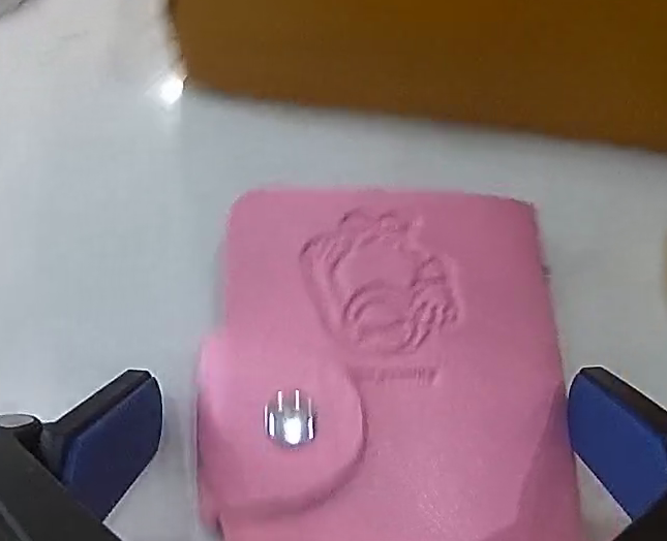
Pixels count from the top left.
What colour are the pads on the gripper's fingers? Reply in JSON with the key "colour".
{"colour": "blue"}
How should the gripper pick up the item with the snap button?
Grip gently by both sides
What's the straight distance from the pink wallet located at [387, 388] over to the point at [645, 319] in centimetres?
8.3 cm.
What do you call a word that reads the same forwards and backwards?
It is called a palindrome.
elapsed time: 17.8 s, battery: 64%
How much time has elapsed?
17.8 s
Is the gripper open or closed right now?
It is open
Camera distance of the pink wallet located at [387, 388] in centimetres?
13.9 cm.
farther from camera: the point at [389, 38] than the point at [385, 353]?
Yep.
